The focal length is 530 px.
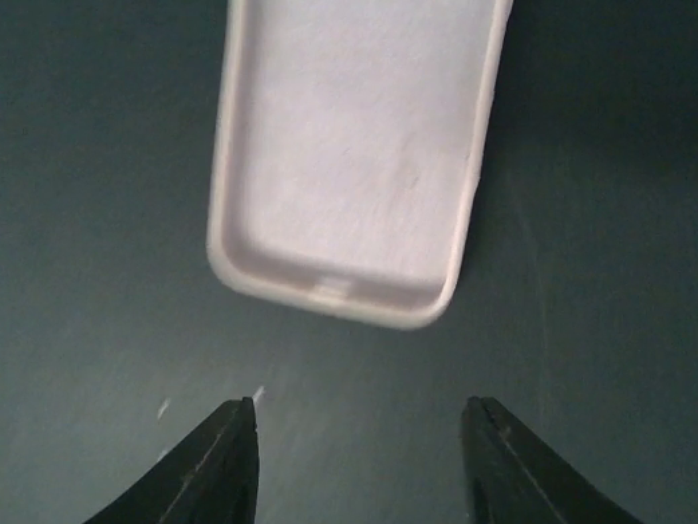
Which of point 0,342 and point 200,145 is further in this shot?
point 0,342

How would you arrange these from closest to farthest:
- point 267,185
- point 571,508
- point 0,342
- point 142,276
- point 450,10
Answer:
1. point 571,508
2. point 450,10
3. point 267,185
4. point 142,276
5. point 0,342

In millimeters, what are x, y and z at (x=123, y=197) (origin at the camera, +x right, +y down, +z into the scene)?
(-79, -23, 182)

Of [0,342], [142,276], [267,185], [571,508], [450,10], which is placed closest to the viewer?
[571,508]

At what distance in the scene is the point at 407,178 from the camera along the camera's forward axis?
151 millimetres

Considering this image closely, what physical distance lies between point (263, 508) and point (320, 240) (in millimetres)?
105

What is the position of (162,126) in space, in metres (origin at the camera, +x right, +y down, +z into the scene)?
(-0.062, -0.045, 0.171)

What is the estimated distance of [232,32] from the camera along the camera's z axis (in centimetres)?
15.6

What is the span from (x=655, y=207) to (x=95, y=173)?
0.581ft

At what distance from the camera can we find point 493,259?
152 millimetres

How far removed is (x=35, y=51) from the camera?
0.178 m

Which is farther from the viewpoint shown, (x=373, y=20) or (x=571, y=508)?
(x=373, y=20)

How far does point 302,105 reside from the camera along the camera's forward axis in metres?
0.154

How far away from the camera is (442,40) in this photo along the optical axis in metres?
0.140

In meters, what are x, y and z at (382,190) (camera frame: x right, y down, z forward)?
(0.010, -0.021, 0.153)

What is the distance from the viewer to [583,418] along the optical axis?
15.6 cm

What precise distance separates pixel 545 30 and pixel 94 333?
0.603ft

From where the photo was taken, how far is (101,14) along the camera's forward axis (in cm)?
16.8

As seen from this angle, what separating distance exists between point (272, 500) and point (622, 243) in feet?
0.481

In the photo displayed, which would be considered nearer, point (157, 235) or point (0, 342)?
point (157, 235)

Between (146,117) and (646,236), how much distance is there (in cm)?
15.6

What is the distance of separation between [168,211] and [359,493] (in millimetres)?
117

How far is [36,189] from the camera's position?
19.1cm
